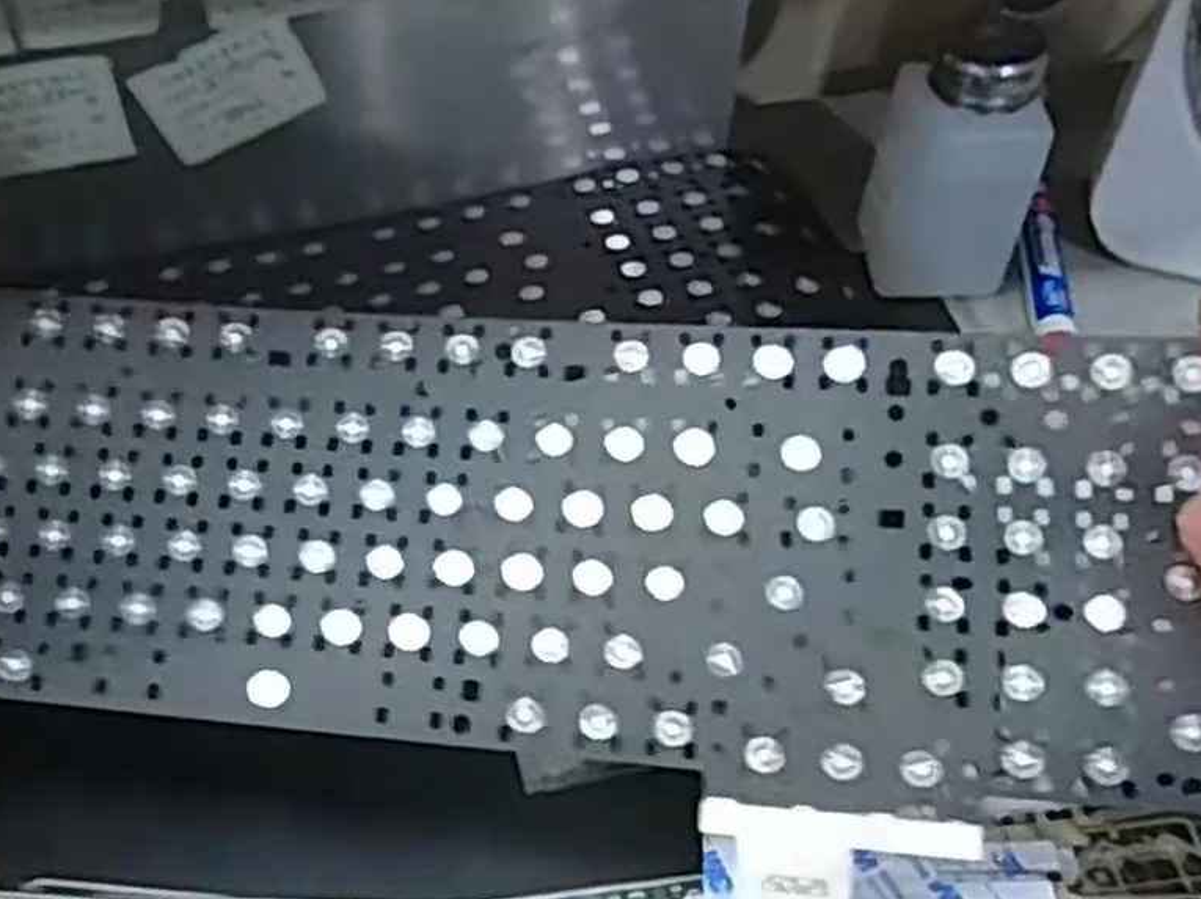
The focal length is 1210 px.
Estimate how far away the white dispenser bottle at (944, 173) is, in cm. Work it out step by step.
Opposite edges: (998, 15), (922, 299)
True span ~ 11.7 cm
Apparent span = sqrt((998 - 922)**2 + (299 - 15)**2) = 294 px
Depth = focal length * true span / apparent span = 1210 * 11.7 / 294 = 48.2 cm
